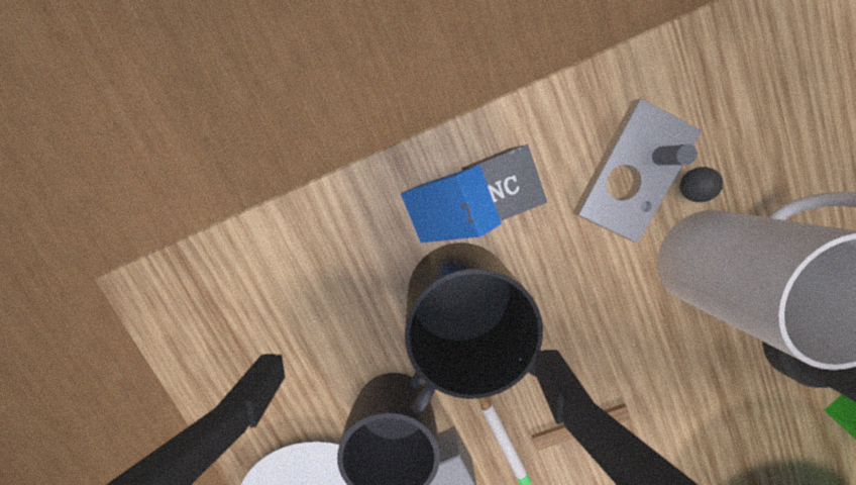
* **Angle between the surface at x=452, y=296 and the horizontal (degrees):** 0
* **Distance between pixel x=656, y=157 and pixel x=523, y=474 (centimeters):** 29.8
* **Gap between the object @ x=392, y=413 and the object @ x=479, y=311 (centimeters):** 0.8
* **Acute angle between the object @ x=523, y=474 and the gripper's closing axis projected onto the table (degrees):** 65
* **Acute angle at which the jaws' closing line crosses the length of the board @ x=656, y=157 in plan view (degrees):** 64
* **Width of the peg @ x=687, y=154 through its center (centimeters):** 1.5
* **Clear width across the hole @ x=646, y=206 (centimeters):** 0.9
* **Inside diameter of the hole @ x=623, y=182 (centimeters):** 2.8
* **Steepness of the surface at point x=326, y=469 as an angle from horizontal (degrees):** 0
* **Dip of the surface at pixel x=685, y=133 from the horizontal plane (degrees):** 0
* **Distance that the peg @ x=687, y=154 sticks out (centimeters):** 2.9
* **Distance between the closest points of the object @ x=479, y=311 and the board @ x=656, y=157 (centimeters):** 7.0
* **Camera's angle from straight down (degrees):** 11
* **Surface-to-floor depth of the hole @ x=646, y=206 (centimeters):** 0.7
